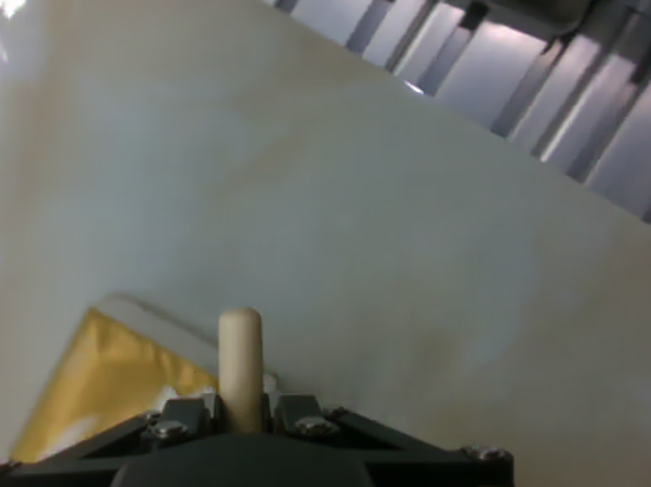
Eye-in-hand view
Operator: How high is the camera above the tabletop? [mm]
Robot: 353 millimetres.
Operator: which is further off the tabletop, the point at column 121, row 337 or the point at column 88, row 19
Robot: The point at column 121, row 337.
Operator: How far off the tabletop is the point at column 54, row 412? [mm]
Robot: 52 millimetres.
